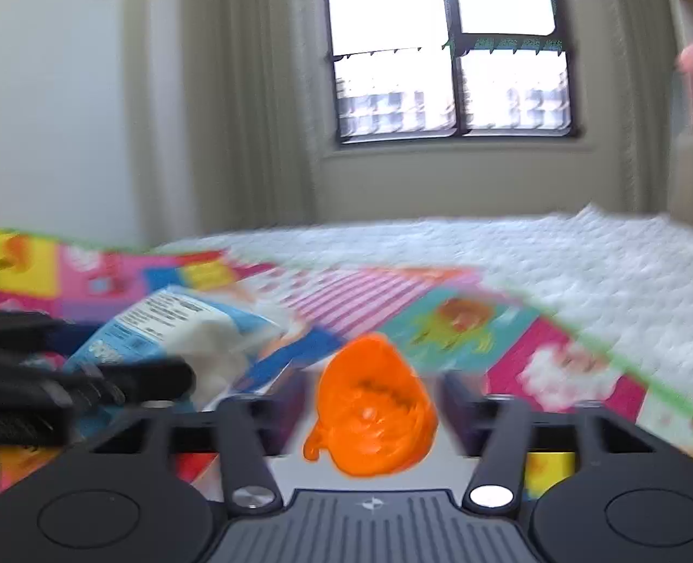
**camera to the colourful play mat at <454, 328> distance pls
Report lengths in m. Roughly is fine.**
0.55 meters.

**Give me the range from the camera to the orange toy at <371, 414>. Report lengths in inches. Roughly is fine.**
4 inches.

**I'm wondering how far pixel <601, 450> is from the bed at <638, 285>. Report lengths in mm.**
755 millimeters.

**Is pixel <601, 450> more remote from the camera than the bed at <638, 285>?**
No.

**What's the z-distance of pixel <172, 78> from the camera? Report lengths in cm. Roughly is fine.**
155 centimeters.

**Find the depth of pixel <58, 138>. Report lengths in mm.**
1082 millimeters.

